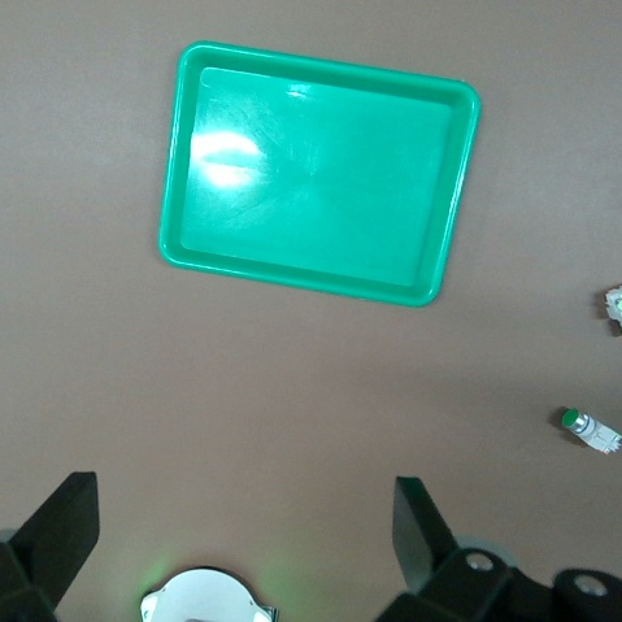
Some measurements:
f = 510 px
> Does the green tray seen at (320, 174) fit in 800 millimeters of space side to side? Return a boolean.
True
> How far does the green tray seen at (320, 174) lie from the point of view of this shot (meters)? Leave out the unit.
0.593
